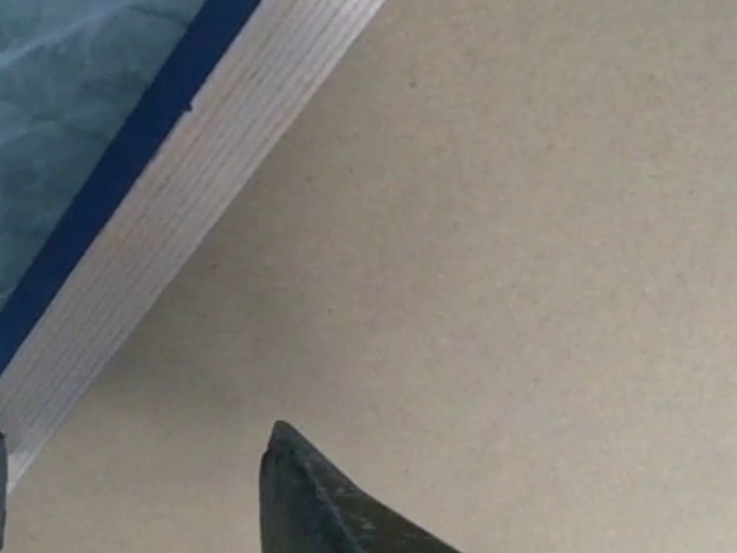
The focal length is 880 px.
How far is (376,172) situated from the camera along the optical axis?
6.13 inches

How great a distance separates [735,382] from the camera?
215 millimetres

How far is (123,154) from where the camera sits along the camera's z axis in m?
0.13

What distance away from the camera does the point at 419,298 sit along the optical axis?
0.17 m

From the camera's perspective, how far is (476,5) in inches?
5.77

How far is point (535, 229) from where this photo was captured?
176 mm

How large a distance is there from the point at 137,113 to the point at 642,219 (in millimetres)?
100

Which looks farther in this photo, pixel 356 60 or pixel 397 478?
pixel 397 478

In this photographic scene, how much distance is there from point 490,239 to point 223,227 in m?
0.05

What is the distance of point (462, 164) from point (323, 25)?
47 mm

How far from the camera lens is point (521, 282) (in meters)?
0.18

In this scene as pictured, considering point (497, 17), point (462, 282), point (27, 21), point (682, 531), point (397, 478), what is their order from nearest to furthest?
point (27, 21), point (497, 17), point (462, 282), point (397, 478), point (682, 531)

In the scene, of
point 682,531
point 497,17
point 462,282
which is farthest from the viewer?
point 682,531

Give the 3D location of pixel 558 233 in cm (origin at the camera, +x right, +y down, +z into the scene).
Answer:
(3.4, -0.8, 17.8)

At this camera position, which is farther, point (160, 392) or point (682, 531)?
point (682, 531)

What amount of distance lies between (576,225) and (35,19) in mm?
106

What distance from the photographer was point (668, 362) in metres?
0.20

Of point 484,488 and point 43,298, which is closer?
point 43,298

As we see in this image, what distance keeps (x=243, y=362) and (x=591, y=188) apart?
0.07m

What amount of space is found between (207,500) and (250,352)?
0.125 feet

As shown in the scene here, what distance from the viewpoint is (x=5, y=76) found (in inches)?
5.04

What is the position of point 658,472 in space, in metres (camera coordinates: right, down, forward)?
(0.067, 0.047, 0.225)

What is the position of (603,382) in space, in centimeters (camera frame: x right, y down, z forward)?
(4.8, 2.3, 20.1)
